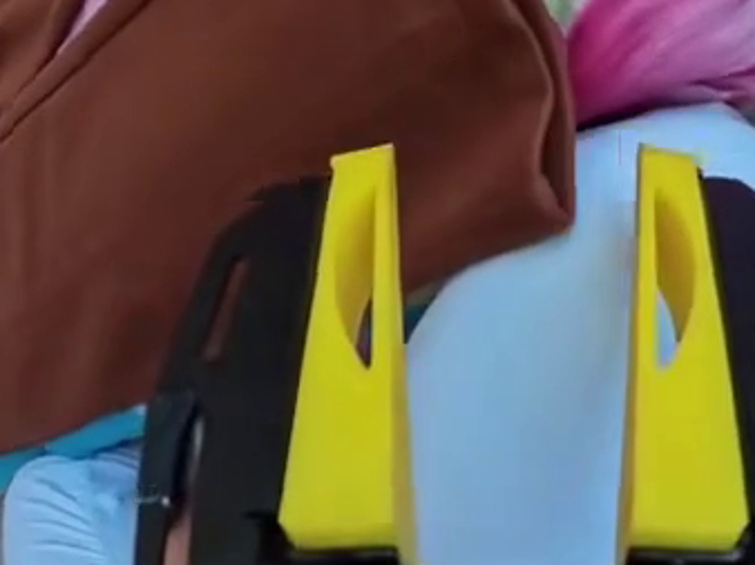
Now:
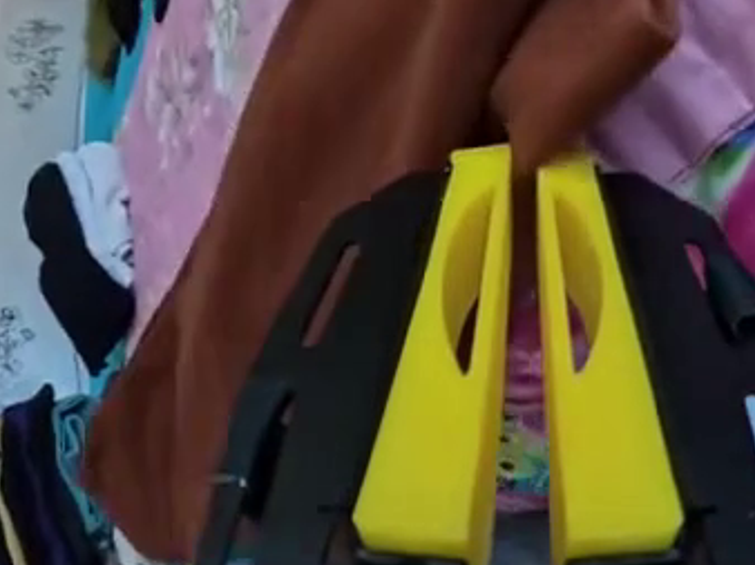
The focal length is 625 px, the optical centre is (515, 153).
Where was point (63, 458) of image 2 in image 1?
out of view
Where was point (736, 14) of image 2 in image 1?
out of view
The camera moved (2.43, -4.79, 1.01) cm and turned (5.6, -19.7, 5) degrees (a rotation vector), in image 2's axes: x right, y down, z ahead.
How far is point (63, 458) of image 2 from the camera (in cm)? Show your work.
In image 1: out of view, so can't triangulate
Depth by eye ≈ 73.0 cm
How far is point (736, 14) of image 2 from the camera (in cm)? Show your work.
In image 1: out of view, so can't triangulate
Depth by eye ≈ 16.3 cm
